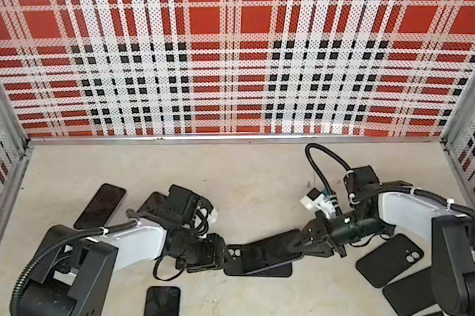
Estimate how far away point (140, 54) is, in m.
1.079
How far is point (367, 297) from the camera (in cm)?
94.0
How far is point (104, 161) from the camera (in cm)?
120.6
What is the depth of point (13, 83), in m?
1.125
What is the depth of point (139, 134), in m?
1.289
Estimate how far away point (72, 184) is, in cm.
114.7
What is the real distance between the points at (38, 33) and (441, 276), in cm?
94.0
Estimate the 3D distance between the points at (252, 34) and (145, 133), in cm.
42.3
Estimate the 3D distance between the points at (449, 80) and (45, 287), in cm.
105.5
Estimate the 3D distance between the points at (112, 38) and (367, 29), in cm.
58.3
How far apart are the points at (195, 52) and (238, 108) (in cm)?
22.3
